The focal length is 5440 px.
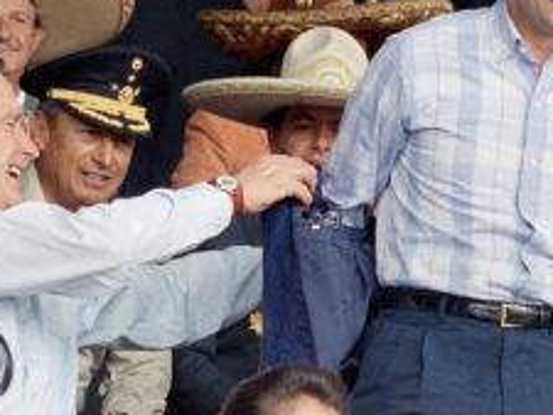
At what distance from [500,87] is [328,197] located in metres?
0.35

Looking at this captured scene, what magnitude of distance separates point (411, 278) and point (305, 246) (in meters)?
0.19

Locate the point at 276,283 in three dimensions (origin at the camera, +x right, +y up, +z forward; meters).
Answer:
(0.00, -0.13, 9.21)

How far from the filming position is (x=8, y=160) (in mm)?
8782

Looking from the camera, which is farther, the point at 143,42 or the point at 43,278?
the point at 143,42

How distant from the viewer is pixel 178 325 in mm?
8998

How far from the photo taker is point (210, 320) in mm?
9202

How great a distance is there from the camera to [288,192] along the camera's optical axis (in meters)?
8.94

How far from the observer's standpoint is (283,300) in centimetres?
921

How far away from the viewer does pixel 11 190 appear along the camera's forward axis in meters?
8.80

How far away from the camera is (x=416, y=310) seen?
9077 mm

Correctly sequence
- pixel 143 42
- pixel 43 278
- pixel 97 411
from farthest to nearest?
pixel 143 42, pixel 97 411, pixel 43 278

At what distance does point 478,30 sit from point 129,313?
0.87 metres

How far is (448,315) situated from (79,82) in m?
2.20

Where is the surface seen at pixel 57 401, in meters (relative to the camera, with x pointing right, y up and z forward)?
(-0.35, -0.31, 8.58)

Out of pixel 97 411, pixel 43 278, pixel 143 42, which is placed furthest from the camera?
pixel 143 42

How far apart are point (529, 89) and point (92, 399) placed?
1.87 meters

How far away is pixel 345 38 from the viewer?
11.7 metres

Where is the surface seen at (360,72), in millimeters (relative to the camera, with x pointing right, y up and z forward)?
(177, 287, 11564)

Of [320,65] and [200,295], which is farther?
[320,65]

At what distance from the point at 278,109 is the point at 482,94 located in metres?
2.01

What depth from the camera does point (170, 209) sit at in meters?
8.36
